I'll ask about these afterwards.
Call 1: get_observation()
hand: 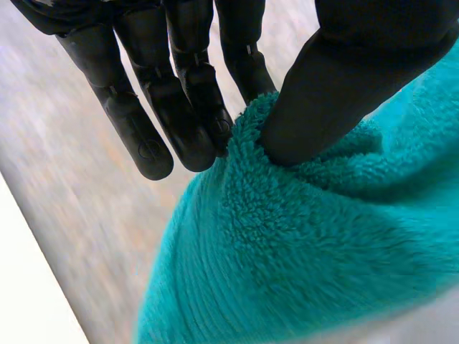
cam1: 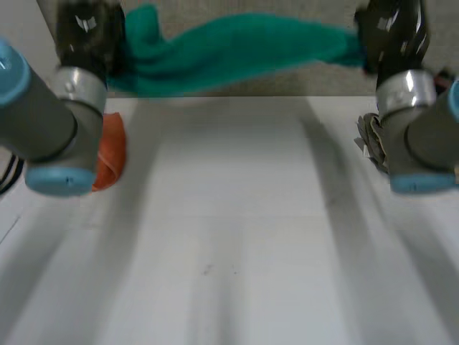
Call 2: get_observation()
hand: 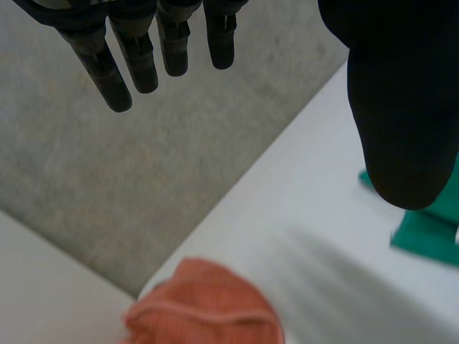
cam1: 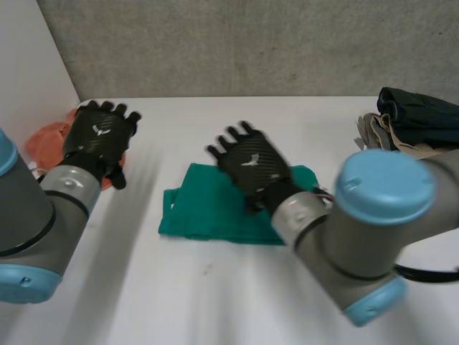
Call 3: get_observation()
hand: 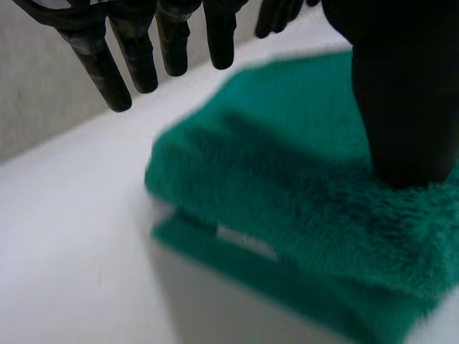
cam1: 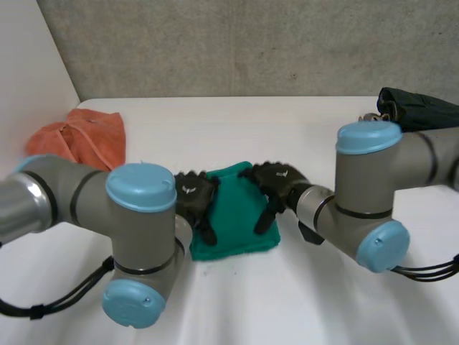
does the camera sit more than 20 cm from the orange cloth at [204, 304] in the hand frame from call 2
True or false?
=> true
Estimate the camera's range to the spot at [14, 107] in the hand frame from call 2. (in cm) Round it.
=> around 57 cm
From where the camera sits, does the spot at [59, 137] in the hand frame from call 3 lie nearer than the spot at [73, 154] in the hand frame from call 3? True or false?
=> false
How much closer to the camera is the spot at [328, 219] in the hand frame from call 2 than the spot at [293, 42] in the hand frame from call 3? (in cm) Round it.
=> 17 cm
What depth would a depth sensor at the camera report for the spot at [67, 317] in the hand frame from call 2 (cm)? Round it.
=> around 48 cm
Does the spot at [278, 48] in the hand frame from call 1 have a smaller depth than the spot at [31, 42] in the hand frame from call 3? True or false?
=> false
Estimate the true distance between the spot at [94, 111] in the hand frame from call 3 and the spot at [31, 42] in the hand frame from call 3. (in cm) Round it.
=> around 16 cm
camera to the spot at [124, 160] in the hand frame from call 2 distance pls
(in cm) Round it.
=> around 64 cm
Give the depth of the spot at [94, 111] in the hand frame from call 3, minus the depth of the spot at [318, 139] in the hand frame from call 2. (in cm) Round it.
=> 9 cm
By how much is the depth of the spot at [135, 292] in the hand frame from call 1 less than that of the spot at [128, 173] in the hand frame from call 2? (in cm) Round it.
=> 9 cm
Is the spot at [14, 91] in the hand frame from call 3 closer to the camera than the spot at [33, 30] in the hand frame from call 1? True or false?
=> true
